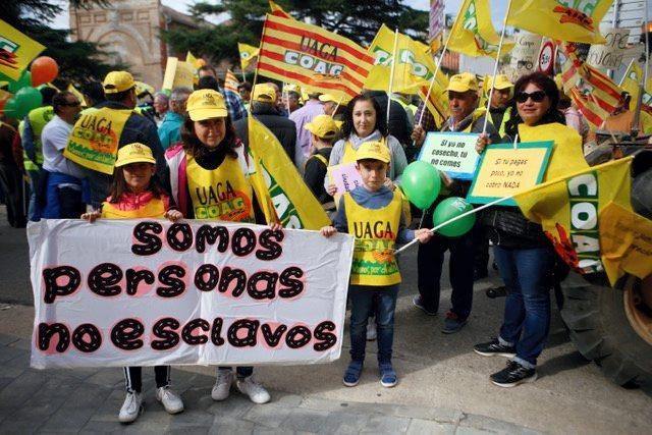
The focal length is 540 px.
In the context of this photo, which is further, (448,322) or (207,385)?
(448,322)

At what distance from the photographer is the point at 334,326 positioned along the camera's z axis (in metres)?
3.45

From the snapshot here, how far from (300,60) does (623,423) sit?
3373 mm

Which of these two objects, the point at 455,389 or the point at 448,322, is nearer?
the point at 455,389

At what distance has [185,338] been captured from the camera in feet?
10.8

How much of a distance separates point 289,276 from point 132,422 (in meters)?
1.26

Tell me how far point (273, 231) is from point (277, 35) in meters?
1.68

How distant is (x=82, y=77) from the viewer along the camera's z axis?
20453 mm

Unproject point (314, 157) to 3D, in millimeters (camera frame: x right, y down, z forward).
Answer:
(-99, -507, 4551)

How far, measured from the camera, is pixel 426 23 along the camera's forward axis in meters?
26.7

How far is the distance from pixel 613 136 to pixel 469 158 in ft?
3.91

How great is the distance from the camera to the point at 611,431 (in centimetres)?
304

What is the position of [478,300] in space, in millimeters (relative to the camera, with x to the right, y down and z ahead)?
(1479, 801, 5234)

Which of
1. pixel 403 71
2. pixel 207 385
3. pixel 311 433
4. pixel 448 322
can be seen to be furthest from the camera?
pixel 403 71

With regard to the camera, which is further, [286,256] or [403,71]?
[403,71]

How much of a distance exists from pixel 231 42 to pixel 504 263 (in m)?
26.8

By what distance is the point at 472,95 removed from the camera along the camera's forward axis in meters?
4.33

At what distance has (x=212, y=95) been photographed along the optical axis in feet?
10.9

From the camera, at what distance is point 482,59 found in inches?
536

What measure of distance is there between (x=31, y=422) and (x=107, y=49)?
123 ft

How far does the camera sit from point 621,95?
5961 mm

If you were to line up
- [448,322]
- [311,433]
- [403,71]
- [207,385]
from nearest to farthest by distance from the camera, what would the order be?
1. [311,433]
2. [207,385]
3. [448,322]
4. [403,71]

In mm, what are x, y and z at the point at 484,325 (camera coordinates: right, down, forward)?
(1355, 923, 4609)
